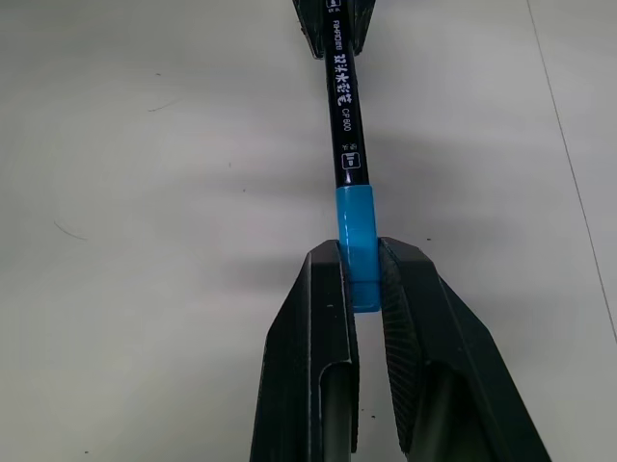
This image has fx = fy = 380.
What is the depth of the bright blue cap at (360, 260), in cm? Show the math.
True size ≈ 3.3 cm
Endpoints: (353, 186), (365, 311)
Apparent size = sqrt((365 - 353)^2 + (311 - 186)^2) = 126 px
Depth = focal length * true size / apparent size = 380 * 3.3 / 126 = 10.0 cm
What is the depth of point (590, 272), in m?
0.204
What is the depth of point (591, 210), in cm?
22.0
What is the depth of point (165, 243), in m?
0.160
